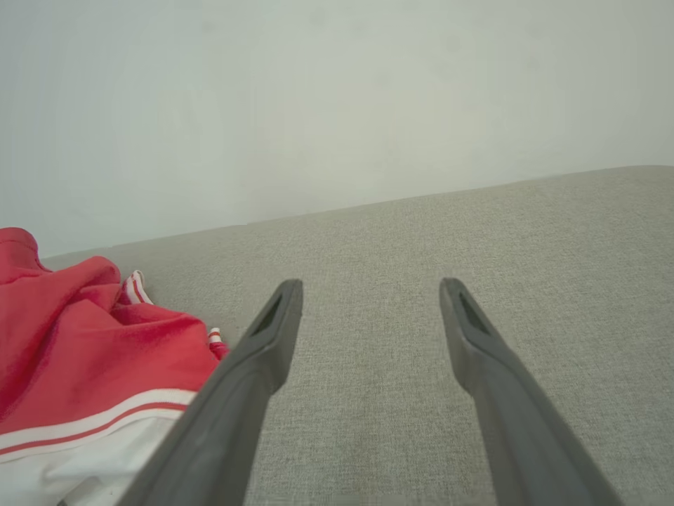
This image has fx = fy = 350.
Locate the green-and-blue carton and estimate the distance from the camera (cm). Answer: I don't see any green-and-blue carton in this image.
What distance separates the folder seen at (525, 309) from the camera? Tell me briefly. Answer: I can't see the folder here.
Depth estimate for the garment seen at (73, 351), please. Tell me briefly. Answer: About 23.2 cm from the camera.
